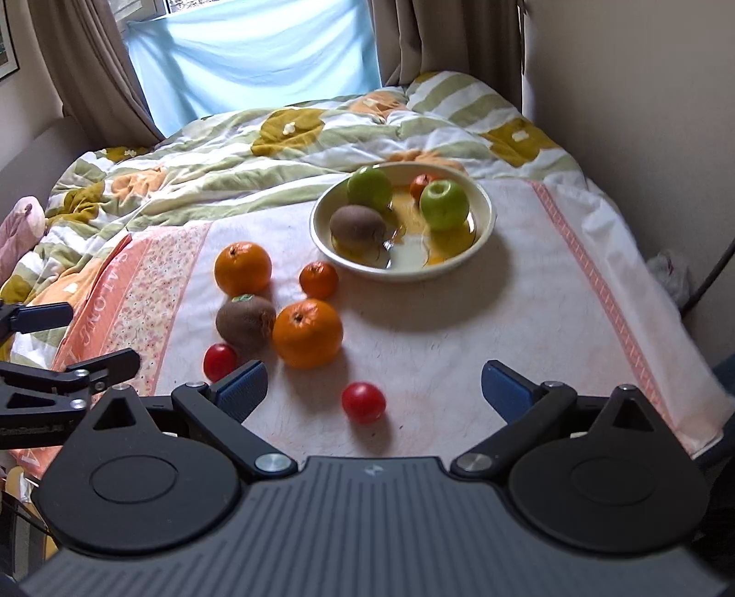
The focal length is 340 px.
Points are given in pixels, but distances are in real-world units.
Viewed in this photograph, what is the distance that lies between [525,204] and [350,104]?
1.026 meters

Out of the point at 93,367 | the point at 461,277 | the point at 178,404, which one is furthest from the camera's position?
the point at 461,277

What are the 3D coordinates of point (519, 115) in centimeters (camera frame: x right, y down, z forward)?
(46.6, -53.2, 91.4)

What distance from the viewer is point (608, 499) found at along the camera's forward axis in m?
0.039

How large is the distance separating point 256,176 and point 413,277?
2.359ft

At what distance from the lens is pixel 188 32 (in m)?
1.089

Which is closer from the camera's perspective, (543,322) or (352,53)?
(543,322)

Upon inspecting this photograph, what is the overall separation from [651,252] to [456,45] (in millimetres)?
1000

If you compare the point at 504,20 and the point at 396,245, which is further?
the point at 504,20

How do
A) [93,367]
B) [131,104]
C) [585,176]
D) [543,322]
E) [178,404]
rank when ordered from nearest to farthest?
[178,404] < [93,367] < [543,322] < [585,176] < [131,104]

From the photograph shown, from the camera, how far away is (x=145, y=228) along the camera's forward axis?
2.792ft

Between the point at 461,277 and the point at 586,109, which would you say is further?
the point at 586,109

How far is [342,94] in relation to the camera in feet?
4.634

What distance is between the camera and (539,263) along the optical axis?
331 millimetres

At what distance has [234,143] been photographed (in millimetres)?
1031

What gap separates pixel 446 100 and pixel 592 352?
102.4cm

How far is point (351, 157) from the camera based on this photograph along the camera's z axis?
2.798 ft

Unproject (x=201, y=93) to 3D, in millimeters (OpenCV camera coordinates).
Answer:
(-825, -924, 1325)

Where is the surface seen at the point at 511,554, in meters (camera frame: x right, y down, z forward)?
(0.020, 0.038, 0.034)

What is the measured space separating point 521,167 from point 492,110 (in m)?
0.318

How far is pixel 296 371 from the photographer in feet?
0.932

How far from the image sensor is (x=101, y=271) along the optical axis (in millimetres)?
393

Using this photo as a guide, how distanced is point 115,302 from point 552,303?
0.530 meters
